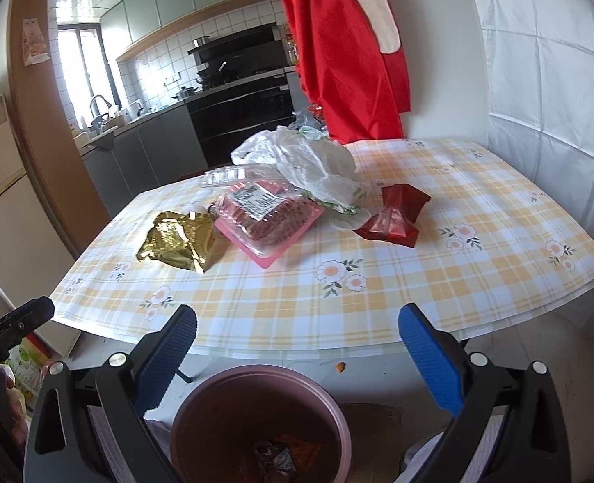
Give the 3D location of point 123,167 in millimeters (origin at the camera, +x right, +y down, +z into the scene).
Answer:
(-1263, -528, 1464)

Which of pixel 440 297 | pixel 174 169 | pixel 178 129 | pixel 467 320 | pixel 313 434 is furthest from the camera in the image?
pixel 174 169

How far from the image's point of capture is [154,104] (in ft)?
7.421

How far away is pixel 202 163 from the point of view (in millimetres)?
2174

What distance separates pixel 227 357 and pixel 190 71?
111.96 inches

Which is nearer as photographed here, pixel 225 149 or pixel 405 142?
pixel 405 142

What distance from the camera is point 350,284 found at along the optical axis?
301 millimetres

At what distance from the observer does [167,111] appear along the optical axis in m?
1.833

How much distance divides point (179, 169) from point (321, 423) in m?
2.404

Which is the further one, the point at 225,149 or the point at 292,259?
the point at 225,149

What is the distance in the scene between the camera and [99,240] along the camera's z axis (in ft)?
1.962

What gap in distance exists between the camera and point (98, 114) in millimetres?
1633

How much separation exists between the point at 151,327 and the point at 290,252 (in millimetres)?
236

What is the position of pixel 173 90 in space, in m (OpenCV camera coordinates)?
(-1.364, -1.657, 2.180)

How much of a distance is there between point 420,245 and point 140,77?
10.642 feet

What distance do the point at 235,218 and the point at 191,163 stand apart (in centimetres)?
216.8

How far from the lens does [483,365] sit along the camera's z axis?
0.188 feet

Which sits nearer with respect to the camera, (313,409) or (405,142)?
(313,409)

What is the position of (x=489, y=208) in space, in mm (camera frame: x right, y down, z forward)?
(335, -55, 344)

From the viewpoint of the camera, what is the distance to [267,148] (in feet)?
1.132

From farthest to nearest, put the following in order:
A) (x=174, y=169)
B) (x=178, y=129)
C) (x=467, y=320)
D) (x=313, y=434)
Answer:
(x=174, y=169) > (x=178, y=129) > (x=313, y=434) > (x=467, y=320)

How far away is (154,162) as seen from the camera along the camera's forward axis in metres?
1.832

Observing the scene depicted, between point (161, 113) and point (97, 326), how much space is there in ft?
7.160
